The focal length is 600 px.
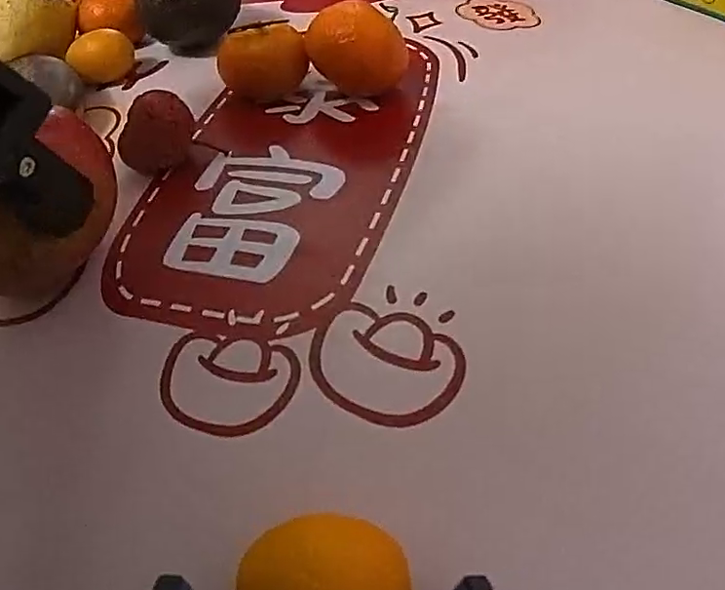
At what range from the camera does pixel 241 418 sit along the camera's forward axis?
15.2 cm

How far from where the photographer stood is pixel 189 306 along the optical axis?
178mm

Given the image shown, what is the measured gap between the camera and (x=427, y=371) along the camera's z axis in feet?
0.530

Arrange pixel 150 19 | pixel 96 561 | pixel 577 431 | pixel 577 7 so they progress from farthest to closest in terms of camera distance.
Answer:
pixel 577 7, pixel 150 19, pixel 577 431, pixel 96 561

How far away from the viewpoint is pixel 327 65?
0.236 metres

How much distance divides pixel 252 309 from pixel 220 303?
0.42 inches

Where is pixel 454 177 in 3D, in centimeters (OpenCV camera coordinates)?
(3.4, -4.4, 21.7)

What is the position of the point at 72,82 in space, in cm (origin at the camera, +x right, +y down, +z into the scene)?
(-13.2, -10.8, 24.7)

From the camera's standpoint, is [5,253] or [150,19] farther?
[150,19]

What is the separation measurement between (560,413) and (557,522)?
0.031m

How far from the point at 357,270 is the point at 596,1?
12.58 inches

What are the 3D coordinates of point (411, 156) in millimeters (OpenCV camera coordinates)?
(19, -54, 226)

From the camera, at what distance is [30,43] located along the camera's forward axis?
27.3 centimetres

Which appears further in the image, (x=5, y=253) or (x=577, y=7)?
(x=577, y=7)

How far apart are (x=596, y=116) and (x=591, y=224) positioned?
8.2 centimetres

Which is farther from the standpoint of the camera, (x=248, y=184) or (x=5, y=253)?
(x=248, y=184)

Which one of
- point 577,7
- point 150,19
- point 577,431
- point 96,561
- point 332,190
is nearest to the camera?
point 96,561

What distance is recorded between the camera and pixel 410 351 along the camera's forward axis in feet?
0.543

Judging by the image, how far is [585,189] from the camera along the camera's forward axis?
0.216 meters

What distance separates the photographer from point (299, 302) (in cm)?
17.8

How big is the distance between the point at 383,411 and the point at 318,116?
0.144 metres

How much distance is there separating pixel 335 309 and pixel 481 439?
0.058 metres

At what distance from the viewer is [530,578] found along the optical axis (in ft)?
0.405
